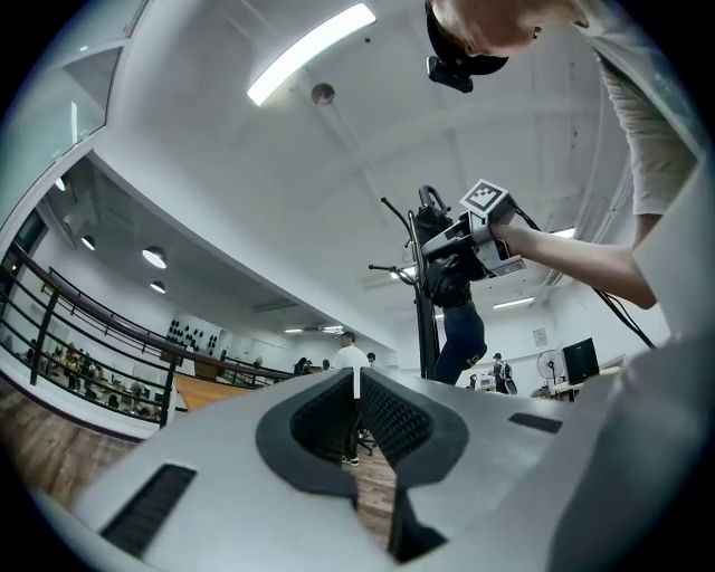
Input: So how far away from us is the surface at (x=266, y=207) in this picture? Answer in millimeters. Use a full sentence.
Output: The z-distance from the camera to the surface at (x=266, y=207) is 2646 mm.
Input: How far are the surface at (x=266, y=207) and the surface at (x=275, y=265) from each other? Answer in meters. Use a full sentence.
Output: From the surface at (x=266, y=207) to the surface at (x=275, y=265) it is 1.154 m.
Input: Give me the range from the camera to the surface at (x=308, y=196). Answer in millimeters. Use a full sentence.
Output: Along the camera's viewing axis, the surface at (x=308, y=196) is 2823 mm out.
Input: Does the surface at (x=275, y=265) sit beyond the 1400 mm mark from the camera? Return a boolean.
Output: true
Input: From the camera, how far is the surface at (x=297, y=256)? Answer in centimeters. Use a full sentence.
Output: The surface at (x=297, y=256) sits 305.1 cm from the camera.
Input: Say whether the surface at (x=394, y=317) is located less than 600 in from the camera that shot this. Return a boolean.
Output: true
